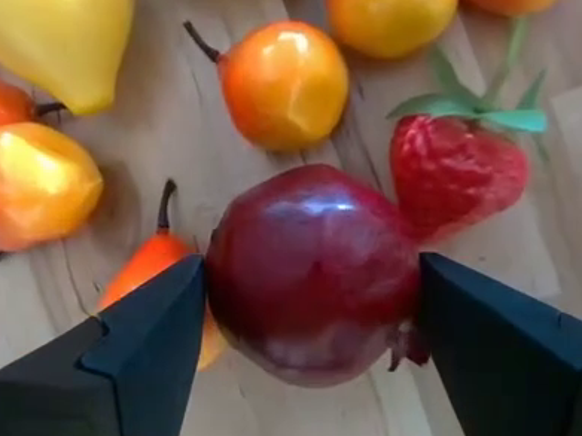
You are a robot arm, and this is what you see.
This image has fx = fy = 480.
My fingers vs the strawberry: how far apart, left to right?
Roughly 1.1 in right.
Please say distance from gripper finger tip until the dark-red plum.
Close to 0.8 in.
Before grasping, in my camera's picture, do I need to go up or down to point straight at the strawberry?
Up, in the camera frame.
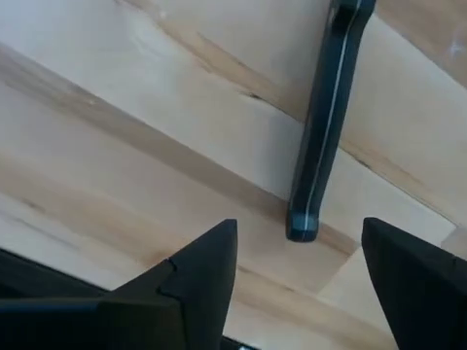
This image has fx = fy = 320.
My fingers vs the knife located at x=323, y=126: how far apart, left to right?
Roughly 0.3 in right.
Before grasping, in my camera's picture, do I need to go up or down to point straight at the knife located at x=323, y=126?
Up, in the camera frame.
